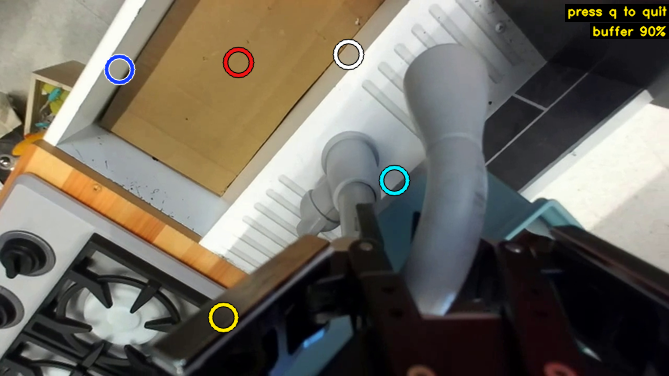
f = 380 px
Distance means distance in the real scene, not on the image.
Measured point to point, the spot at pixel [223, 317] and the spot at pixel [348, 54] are 12.6 inches apart.
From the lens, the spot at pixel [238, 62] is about 15.7 inches away.
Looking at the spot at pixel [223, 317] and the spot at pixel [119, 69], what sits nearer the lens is the spot at pixel [223, 317].
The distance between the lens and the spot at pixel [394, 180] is 14.1 inches.
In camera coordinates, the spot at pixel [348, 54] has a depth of 14.4 inches.
